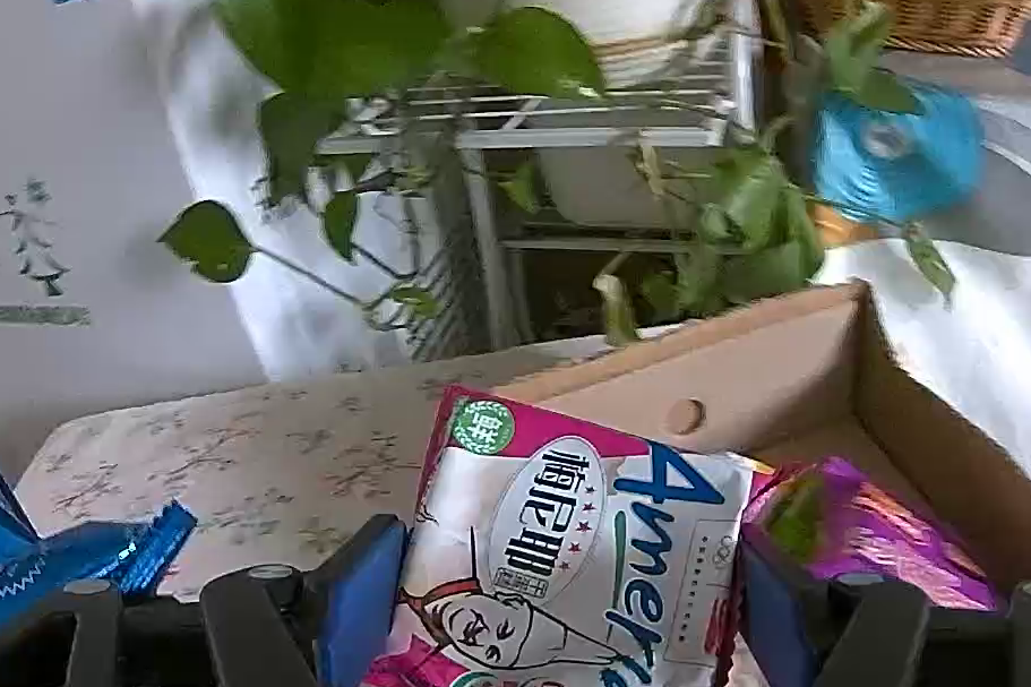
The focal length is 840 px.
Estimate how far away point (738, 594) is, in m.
0.123
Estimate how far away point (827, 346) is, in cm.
38.6
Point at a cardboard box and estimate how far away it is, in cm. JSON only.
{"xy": [827, 384], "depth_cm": 39.8}
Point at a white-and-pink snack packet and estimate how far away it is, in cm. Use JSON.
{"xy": [578, 576], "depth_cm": 12.8}
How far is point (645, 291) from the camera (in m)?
0.481
